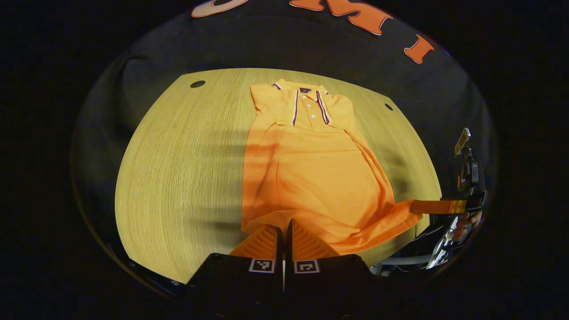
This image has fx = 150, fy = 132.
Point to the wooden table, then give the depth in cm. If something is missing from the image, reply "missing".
x=186, y=160, 23.9 centimeters
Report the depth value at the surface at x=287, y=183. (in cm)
24.6 centimeters
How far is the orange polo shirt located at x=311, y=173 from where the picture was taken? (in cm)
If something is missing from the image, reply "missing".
26.5 centimeters
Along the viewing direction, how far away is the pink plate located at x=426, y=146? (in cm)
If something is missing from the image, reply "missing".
missing
